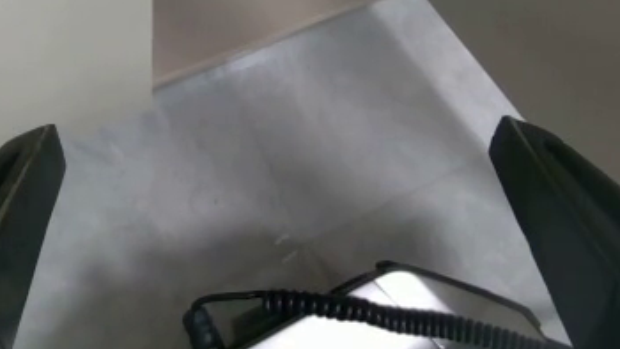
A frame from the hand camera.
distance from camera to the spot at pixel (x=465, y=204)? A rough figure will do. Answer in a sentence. The camera is separated from the spot at pixel (x=465, y=204) by 86 centimeters.
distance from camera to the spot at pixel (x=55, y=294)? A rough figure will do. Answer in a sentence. The camera is separated from the spot at pixel (x=55, y=294) by 69 centimeters.
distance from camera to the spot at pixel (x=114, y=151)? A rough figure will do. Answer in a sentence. The camera is separated from the spot at pixel (x=114, y=151) by 72 centimeters.
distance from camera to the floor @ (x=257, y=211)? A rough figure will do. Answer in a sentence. The camera is separated from the floor @ (x=257, y=211) by 77 centimeters.
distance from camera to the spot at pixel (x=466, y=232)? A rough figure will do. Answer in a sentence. The camera is separated from the spot at pixel (x=466, y=232) by 85 centimeters.
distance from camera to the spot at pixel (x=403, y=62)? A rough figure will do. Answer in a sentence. The camera is separated from the spot at pixel (x=403, y=62) by 88 centimeters.
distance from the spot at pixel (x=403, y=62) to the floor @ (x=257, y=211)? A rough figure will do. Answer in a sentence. As the crow flies, the spot at pixel (x=403, y=62) to the floor @ (x=257, y=211) is 32 centimeters.
